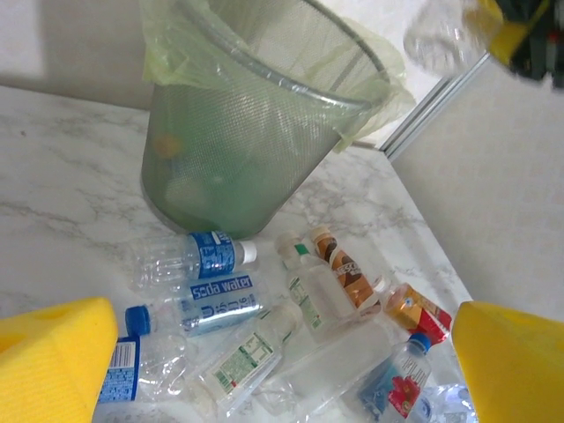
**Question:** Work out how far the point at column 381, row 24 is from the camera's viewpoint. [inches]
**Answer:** 24.9 inches

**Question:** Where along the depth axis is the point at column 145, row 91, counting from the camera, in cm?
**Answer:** 59.5 centimetres

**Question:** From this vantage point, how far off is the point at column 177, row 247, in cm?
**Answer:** 39.7 centimetres

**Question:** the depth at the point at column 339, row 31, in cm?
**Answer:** 45.6 centimetres

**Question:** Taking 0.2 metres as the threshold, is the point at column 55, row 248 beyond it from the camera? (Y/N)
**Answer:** Y

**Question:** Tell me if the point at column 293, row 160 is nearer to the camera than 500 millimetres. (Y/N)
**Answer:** Y

